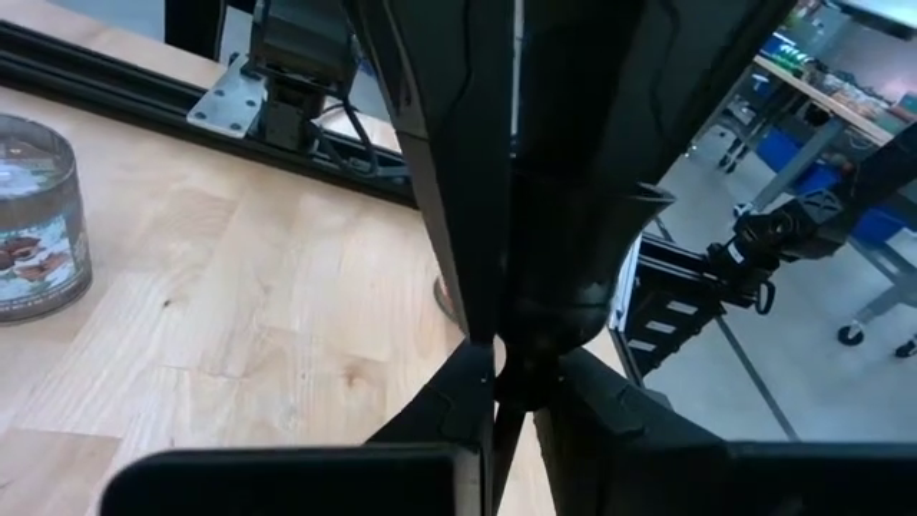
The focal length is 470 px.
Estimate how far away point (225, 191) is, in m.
0.404
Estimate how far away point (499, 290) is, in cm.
7.4
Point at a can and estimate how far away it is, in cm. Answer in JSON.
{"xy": [46, 264], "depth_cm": 24.9}
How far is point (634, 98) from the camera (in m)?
0.063
